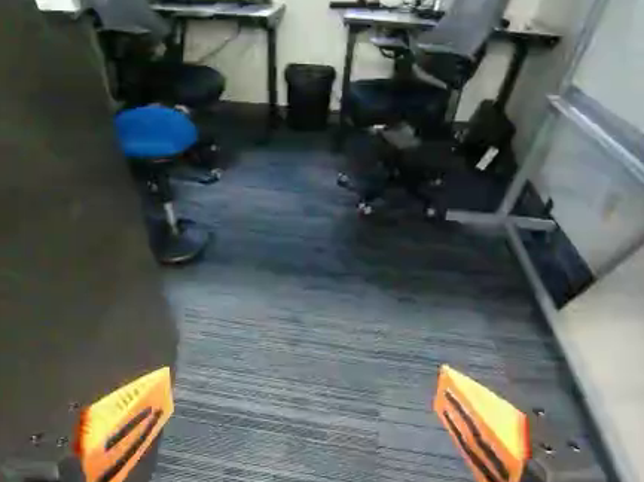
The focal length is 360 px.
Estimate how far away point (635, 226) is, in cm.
130.2
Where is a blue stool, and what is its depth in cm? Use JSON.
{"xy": [155, 136], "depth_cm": 125.6}
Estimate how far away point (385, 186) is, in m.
2.044
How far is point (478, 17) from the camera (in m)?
1.490
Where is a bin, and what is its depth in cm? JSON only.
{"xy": [307, 81], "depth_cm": 256.4}
